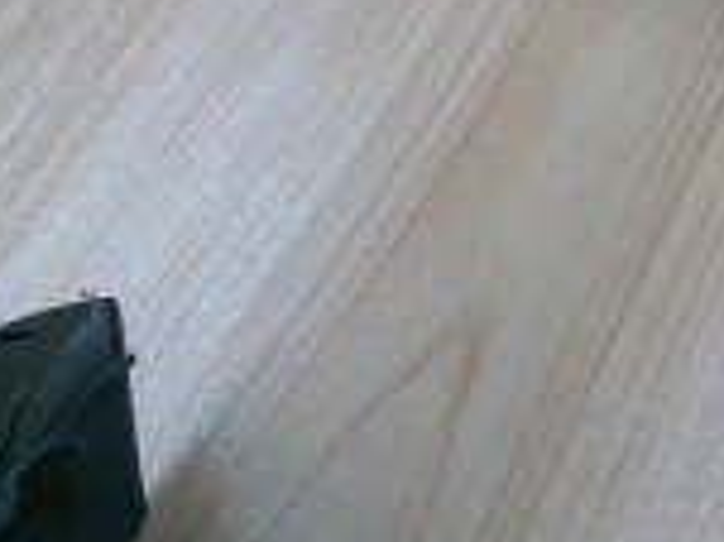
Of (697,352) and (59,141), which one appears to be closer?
(697,352)

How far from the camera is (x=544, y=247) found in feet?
0.374

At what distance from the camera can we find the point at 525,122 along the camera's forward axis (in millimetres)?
123

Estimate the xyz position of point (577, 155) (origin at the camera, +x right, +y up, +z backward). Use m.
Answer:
(0.025, 0.013, -0.120)

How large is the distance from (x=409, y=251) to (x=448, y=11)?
0.035 metres

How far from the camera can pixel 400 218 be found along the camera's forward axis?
117 millimetres

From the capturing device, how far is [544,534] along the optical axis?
97 millimetres

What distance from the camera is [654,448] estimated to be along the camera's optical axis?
0.101 m

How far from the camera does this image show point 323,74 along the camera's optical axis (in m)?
0.129

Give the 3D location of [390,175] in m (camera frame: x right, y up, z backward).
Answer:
(0.004, 0.011, -0.120)

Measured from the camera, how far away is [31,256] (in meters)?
0.118

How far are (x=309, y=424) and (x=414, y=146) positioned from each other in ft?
0.119

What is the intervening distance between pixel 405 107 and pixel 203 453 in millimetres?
47

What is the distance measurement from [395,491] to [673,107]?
5.7 cm

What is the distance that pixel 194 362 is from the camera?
0.110m

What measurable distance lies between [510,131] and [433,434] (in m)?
0.039

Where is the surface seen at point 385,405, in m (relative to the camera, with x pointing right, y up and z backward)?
(0.003, -0.014, -0.106)

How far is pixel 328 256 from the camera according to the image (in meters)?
0.115

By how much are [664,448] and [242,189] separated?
5.5cm
